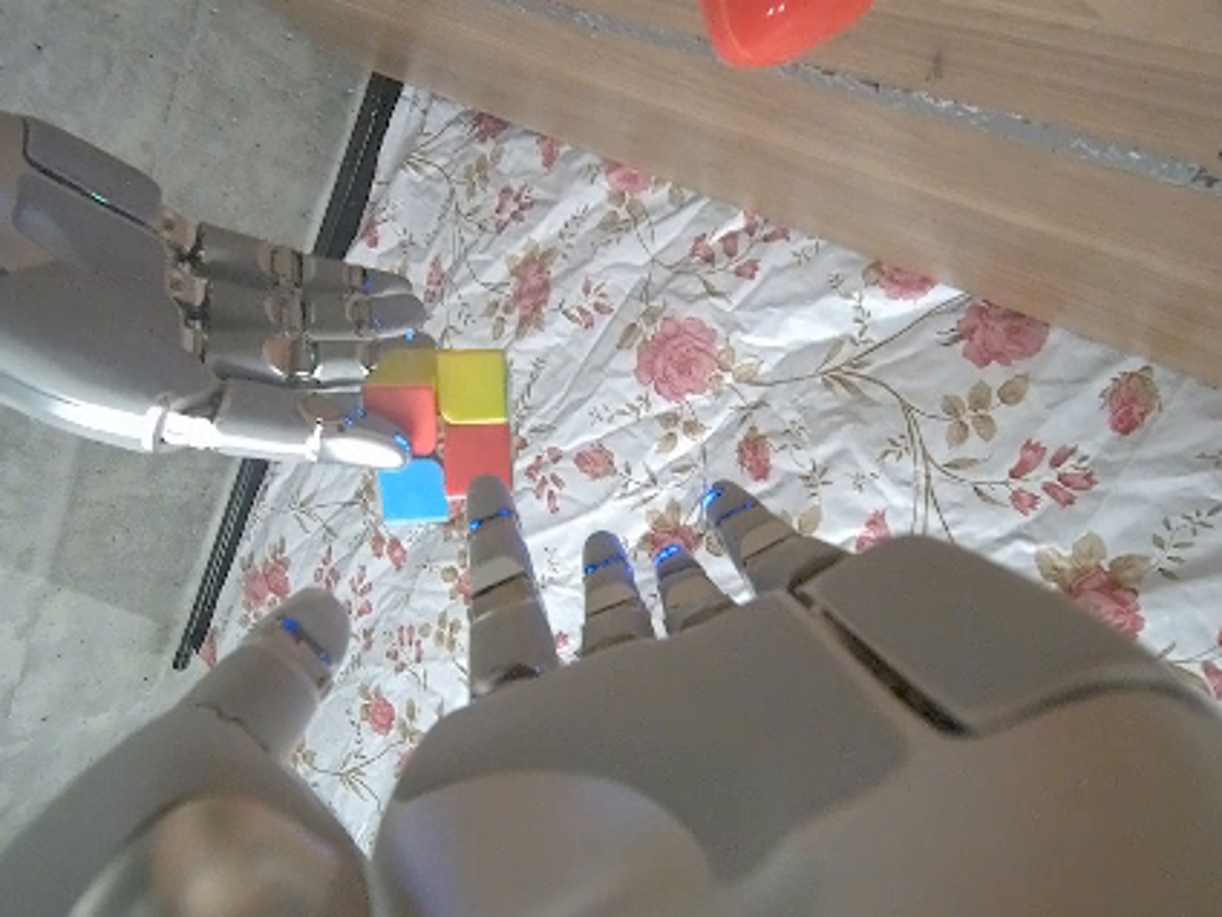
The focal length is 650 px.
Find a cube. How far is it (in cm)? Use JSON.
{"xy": [471, 370], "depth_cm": 23.4}
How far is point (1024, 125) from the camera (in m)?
0.286
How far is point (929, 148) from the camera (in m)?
0.345
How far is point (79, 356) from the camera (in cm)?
17.7
